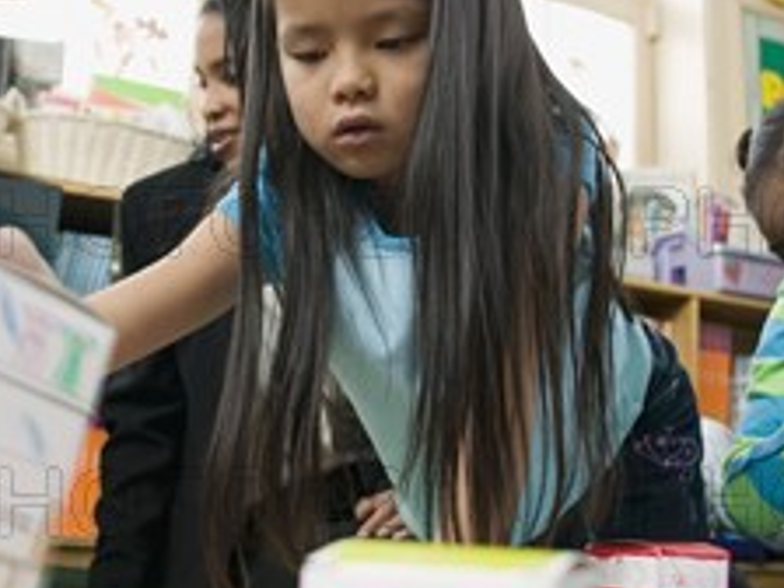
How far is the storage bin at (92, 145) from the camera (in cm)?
200.0
